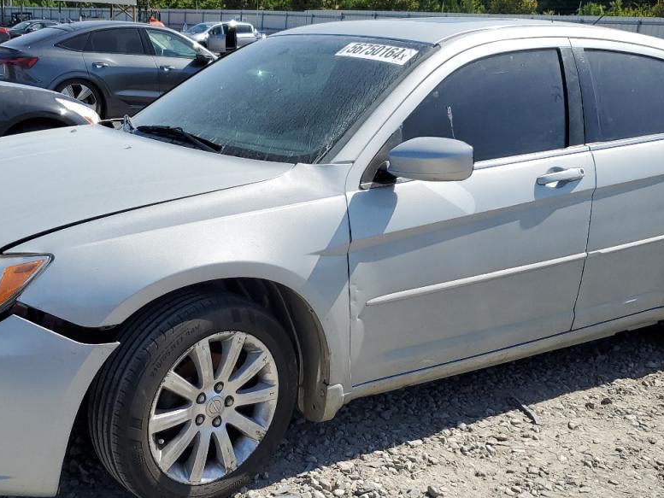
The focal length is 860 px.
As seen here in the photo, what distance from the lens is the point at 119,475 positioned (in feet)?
8.78

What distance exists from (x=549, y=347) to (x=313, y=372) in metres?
1.24

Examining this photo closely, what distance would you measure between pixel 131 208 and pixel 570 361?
266cm

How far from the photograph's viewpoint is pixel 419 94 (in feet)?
10.8

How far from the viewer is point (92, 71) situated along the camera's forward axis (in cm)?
1225

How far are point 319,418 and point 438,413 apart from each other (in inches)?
32.6

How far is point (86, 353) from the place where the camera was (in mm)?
2499

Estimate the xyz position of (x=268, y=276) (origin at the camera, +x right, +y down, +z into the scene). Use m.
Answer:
(-0.21, 0.09, 2.83)

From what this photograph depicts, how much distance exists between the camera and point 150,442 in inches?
105

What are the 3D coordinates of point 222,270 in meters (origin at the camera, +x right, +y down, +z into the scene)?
(-0.35, 0.07, 2.72)

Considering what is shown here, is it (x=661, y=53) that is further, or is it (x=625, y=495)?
(x=661, y=53)

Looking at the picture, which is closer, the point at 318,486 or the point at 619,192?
the point at 318,486

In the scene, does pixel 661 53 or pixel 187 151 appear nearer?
pixel 187 151

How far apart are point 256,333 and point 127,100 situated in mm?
10493

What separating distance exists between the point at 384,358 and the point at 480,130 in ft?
3.29

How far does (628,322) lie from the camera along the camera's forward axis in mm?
4088

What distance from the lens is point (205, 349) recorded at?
272 centimetres

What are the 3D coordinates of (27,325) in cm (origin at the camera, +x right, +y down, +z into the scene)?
(-88, 22, 243)

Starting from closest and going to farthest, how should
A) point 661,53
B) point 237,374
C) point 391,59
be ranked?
point 237,374 → point 391,59 → point 661,53

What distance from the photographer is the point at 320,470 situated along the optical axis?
3254 mm

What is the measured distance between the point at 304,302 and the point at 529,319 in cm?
114

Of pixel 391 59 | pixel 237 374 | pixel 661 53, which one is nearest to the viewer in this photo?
pixel 237 374

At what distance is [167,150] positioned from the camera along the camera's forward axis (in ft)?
10.9
